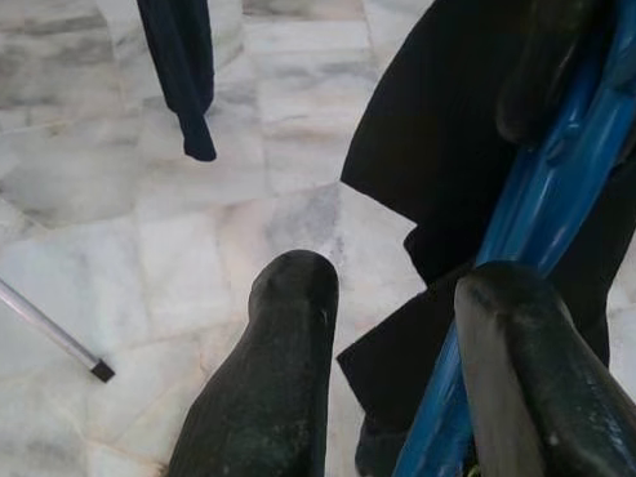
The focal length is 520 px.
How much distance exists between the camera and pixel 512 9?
0.169m

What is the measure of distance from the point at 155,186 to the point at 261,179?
21.7 centimetres

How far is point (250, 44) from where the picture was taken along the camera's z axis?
125.0 centimetres

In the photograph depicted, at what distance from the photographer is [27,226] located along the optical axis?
1.062 meters

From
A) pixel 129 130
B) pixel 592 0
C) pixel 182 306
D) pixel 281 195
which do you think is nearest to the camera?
pixel 592 0

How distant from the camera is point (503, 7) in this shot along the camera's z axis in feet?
0.560

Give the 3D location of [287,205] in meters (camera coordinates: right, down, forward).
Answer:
(-0.058, -0.062, 1.016)

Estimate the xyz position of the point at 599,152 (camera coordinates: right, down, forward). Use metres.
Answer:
(0.060, -0.018, 0.106)

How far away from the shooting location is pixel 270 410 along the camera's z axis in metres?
0.059

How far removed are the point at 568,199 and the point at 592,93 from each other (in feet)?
0.084

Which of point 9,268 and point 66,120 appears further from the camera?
point 66,120

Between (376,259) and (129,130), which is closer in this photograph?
(376,259)

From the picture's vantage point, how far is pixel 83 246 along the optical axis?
101.5cm

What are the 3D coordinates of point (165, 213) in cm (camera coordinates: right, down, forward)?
(-29.6, -4.7, 103.6)

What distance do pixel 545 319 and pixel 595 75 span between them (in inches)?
2.86

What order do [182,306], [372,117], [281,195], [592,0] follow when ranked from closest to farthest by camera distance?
[592,0], [372,117], [182,306], [281,195]

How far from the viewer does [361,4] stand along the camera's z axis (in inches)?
50.85

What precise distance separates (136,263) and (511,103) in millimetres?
937

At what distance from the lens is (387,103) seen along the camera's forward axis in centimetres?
21.8

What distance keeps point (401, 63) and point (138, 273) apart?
0.854m

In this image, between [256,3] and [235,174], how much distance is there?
0.528 metres

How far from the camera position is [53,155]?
1.160 m
